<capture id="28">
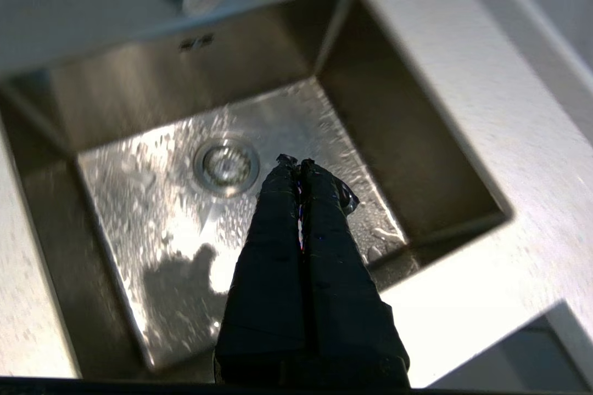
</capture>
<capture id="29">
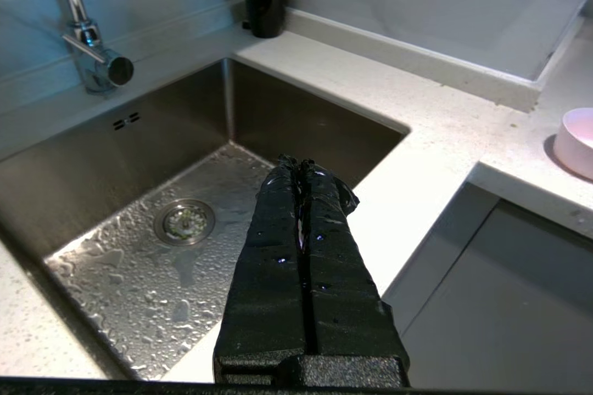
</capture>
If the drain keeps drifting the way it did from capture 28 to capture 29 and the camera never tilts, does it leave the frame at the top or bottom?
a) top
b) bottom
b) bottom
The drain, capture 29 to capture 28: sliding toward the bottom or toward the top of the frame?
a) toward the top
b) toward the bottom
a) toward the top
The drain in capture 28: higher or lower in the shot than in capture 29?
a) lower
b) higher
b) higher
